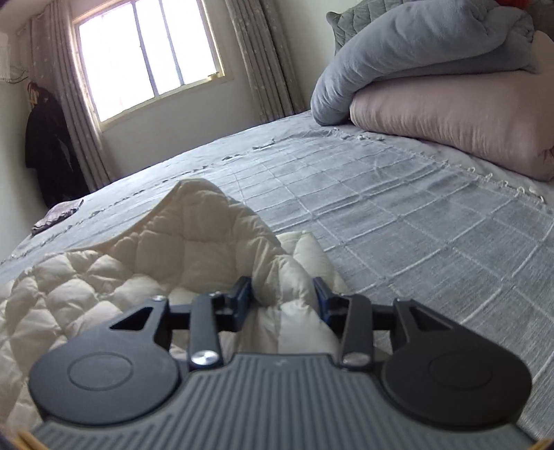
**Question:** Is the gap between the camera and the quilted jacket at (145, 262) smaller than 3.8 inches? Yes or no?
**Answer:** No

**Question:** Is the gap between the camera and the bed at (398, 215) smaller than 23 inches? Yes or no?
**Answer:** Yes

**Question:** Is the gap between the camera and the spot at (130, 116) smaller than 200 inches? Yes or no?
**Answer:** Yes

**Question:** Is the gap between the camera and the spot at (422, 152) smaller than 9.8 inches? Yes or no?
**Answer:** No

